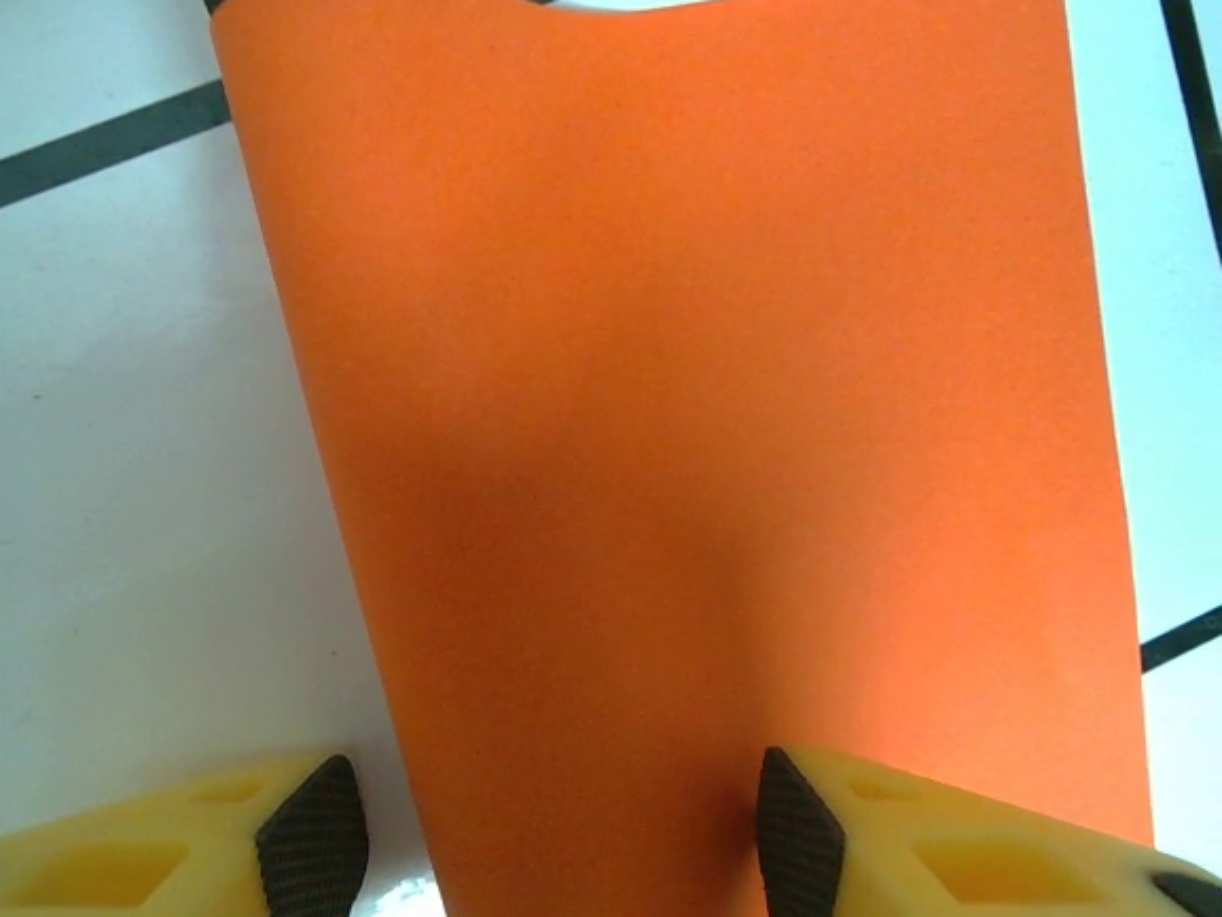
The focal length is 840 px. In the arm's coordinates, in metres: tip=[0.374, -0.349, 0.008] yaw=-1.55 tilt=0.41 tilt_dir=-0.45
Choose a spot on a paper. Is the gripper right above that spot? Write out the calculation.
Paper: pixel (714, 388)
Going straight down, the gripper lands at: (552, 782)
Gap right in the image ≈ 0.017 m
Gap up in the image ≈ 0.044 m
Image right, in the arm's axes = (cos(yaw), sin(yaw)) = (cos(-1.55), sin(-1.55)) = (0.021, -1.000)
Image up, in the arm's axes = (-sin(yaw), cos(yaw)) = (1.000, 0.021)
Move = gap right * image right + gap up * image up = 0.017 * (0.021, -1.000) + 0.044 * (1.000, 0.021) = (0.044, -0.016) m
New position = tip + move = (0.374, -0.349) + (0.044, -0.016) = (0.418, -0.365) m
Distance to move = sqrt(0.044^2 + (-0.016)^2) = 0.047 m
Lined up (within 0.02 m)? 0.047 >= 0.02, so no
